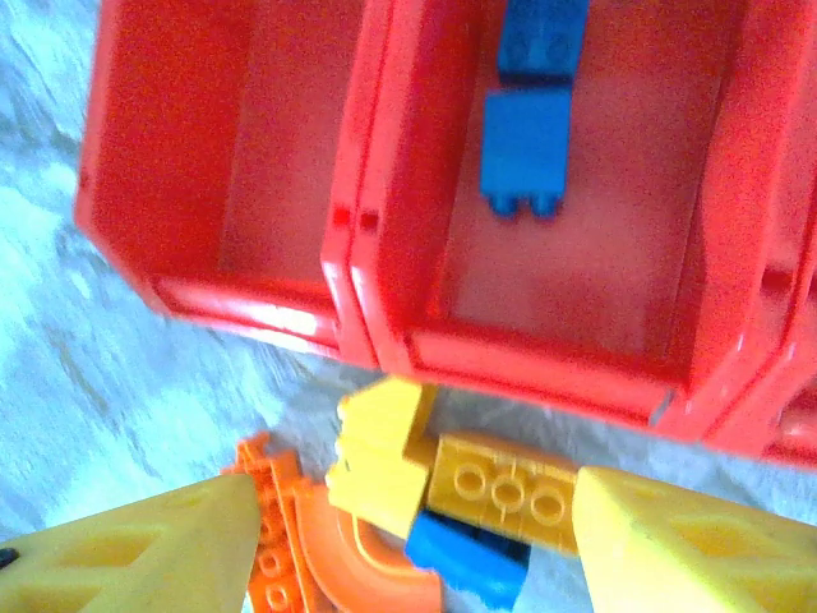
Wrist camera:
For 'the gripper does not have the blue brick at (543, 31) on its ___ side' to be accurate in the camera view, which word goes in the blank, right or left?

left

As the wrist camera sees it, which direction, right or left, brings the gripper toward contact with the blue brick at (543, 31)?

right

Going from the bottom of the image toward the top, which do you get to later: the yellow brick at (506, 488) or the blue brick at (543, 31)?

the blue brick

